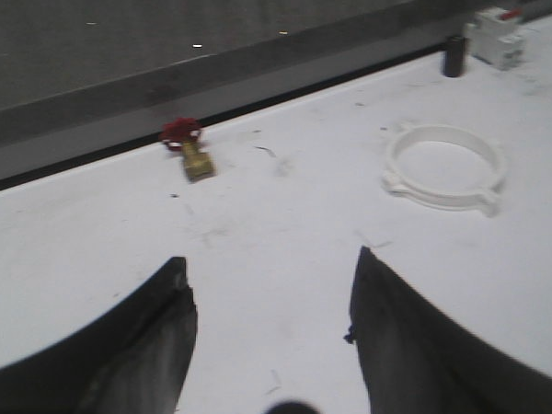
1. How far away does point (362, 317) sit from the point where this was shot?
11.9 centimeters.
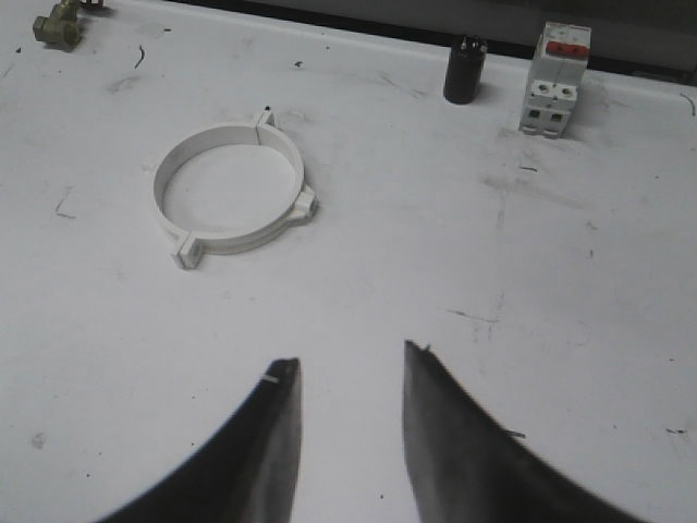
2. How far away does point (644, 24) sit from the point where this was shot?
46.2 centimeters.
